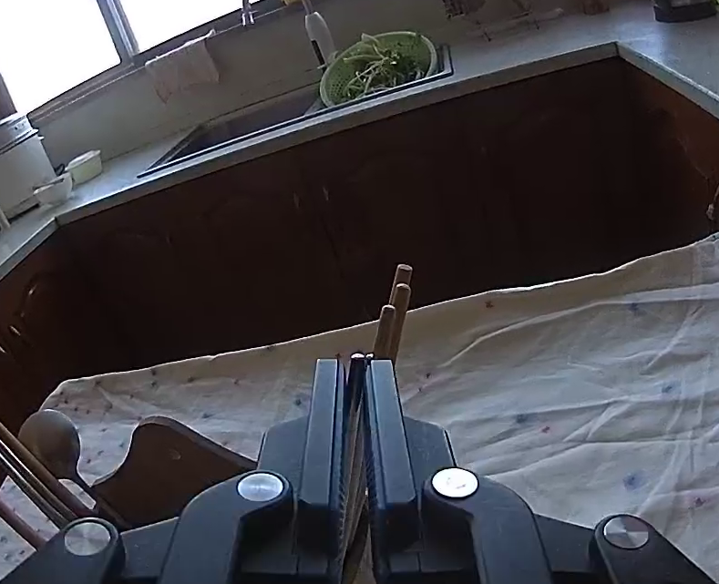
- How far back from the surface at column 706, row 222 is the surface at column 330, row 133 along the optical axis? I need it in centimeters.
- 38.2 centimeters.
- The surface at column 111, row 35 is less than 71 centimeters from camera, true?
- No.
- Can you measure the surface at column 330, row 133 to the surface at column 111, row 35? I need it in centimeters.
- 122.0 centimeters.
